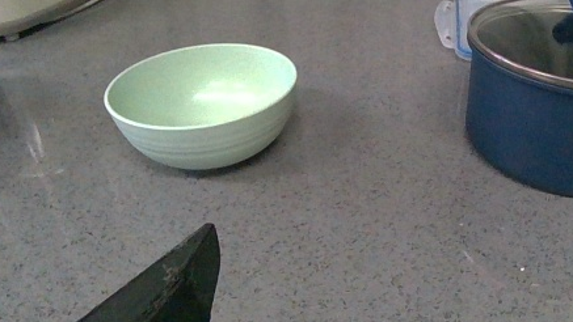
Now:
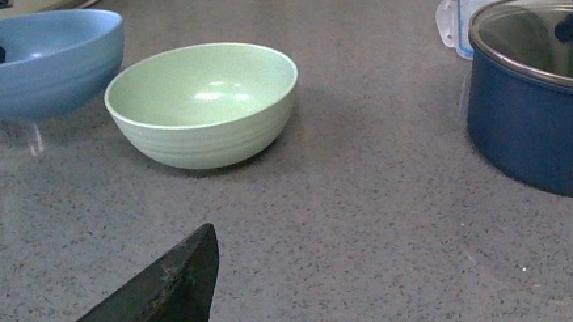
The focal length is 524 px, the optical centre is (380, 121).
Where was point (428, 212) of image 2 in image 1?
[426, 212]
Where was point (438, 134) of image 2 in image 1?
[437, 134]
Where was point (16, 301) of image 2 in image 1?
[16, 301]
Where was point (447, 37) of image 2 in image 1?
[446, 38]
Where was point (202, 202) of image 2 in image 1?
[201, 202]
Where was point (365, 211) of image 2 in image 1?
[364, 211]
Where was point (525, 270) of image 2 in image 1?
[523, 269]
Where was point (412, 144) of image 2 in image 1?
[411, 145]
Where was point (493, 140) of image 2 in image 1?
[492, 141]
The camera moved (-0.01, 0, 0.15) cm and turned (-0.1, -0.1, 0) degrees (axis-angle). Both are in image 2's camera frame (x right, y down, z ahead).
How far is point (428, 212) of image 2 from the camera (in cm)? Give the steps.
Same point in image 1: (426, 212)
Lens distortion: small
With the camera's turn undone = (426, 212) rotated by (0.1, 0.1, 0) degrees = (427, 211)
Parallax in x = 427 - 428 = -1 px, too small to triangulate
Estimated depth ≈ 34.3 cm
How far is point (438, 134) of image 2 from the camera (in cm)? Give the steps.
Same point in image 1: (437, 134)
Lens distortion: small
With the camera's turn undone = (437, 134) rotated by (0.1, 0.1, 0) degrees = (438, 133)
Parallax in y = 133 - 134 = -1 px, too small to triangulate
Estimated depth ≈ 42.8 cm
